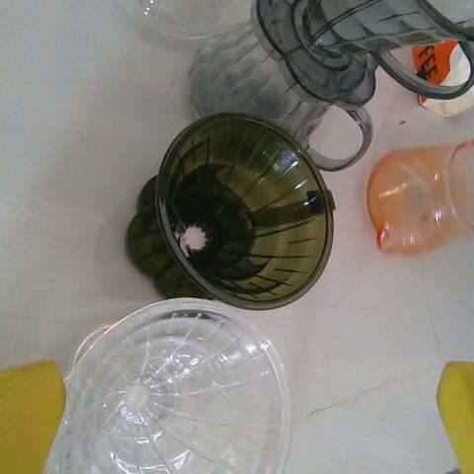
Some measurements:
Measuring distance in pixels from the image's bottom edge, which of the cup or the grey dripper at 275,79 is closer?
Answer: the cup
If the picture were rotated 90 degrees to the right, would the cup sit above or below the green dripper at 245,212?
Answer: below
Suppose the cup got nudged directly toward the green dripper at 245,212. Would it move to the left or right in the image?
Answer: left
